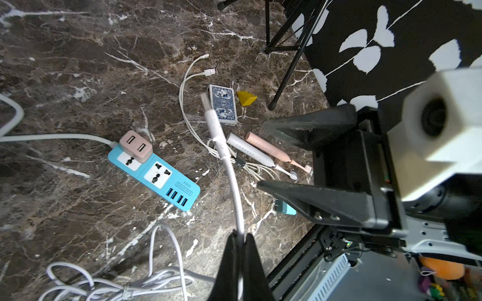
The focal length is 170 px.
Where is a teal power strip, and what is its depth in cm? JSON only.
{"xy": [153, 172], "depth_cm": 29.2}
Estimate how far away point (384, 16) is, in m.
0.523
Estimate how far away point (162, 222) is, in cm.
30.4
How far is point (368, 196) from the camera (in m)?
0.121
